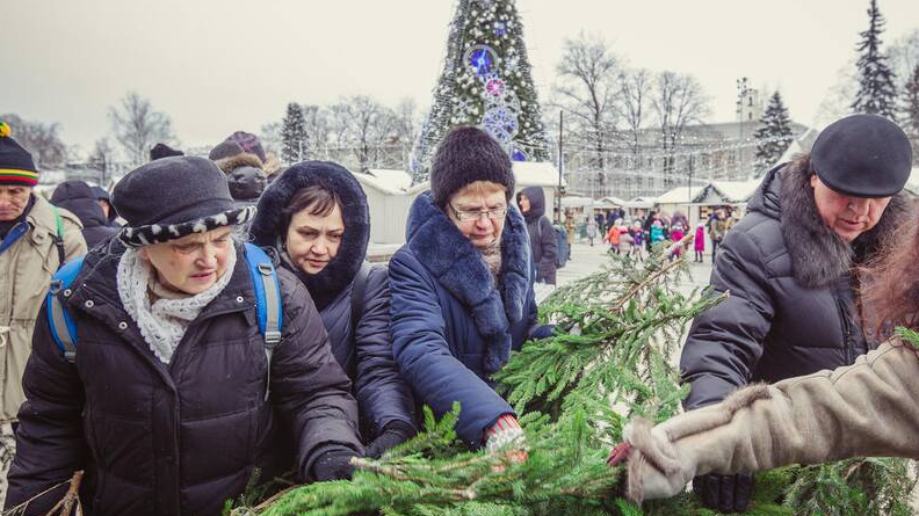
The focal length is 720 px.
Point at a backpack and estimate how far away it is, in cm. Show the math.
Position in the image: (255, 271)
Endpoints: (44, 309), (280, 296)
Apparent size = √((280 - 44)² + (309 - 296)²) = 236 px
Real size ≈ 47.6 cm
Distance = focal length × real size / apparent size = 720 × 47.6 / 236 = 145.2 cm
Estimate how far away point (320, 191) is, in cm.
181.5
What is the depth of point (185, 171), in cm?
135.6
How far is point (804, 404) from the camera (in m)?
1.161
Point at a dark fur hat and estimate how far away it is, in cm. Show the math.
Position in the image: (468, 164)
Endpoints: (431, 176), (505, 151)
Apparent size = √((505 - 431)² + (176 - 151)²) = 78 px
Real size ≈ 19.5 cm
Distance = focal length × real size / apparent size = 720 × 19.5 / 78 = 180.0 cm
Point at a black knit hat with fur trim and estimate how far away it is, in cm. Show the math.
Position in the image: (175, 201)
Endpoints: (114, 206), (250, 206)
Apparent size = 250 - 114 = 136 px
Real size ≈ 25.4 cm
Distance = focal length × real size / apparent size = 720 × 25.4 / 136 = 134.5 cm
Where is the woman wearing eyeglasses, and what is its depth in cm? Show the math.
Position in the image: (463, 288)
Endpoints: (463, 437), (468, 128)
Apparent size = √((468 - 463)² + (437 - 128)²) = 309 px
Real size ≈ 74.6 cm
Distance = focal length × real size / apparent size = 720 × 74.6 / 309 = 173.8 cm
